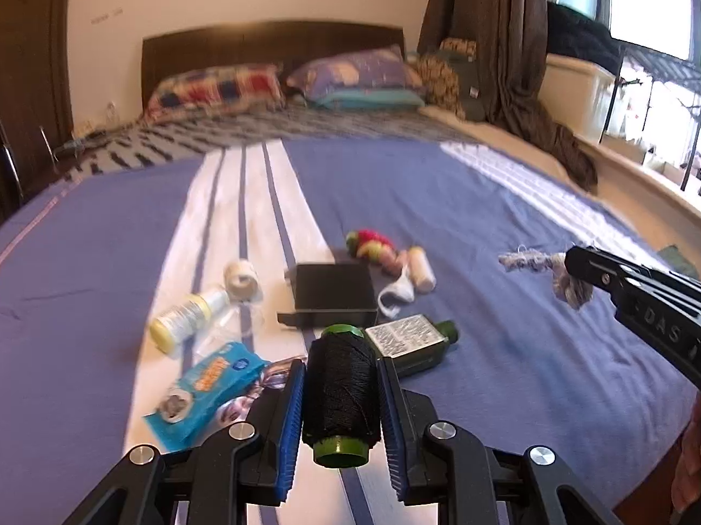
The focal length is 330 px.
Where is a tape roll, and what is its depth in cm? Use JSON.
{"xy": [241, 279], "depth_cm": 30.3}
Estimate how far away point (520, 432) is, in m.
0.203
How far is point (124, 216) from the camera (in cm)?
47.7
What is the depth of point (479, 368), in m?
0.250
